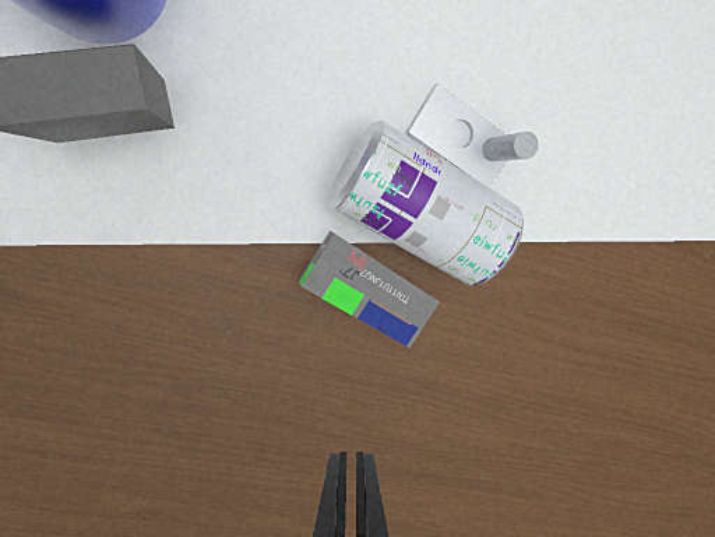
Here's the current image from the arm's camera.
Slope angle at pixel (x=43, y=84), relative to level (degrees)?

~0°

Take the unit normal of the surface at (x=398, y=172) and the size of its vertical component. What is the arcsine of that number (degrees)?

~81°

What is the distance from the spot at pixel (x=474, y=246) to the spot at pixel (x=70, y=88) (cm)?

~24.2 centimeters

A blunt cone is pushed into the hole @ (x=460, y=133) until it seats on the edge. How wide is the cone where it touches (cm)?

~2.1 centimeters

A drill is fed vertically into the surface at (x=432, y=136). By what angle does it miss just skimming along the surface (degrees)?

~89°

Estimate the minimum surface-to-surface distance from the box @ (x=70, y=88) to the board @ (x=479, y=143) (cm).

~16.1 centimeters

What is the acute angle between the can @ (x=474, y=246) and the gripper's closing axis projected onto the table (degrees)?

~29°

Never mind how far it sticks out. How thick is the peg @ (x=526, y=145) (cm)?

~1.8 centimeters

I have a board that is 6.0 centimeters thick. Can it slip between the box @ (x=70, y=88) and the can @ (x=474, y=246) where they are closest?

yes

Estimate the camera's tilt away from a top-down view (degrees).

~15°

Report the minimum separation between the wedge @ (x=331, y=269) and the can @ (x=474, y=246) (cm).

~1.5 centimeters

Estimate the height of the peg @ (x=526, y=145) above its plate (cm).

~4.7 centimeters

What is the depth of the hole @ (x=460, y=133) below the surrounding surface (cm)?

~0.7 centimeters

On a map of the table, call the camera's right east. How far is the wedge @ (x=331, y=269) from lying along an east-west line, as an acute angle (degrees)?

~34°

